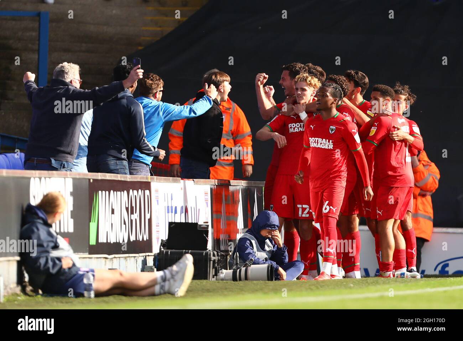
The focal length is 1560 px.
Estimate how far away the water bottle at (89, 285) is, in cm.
1115.6
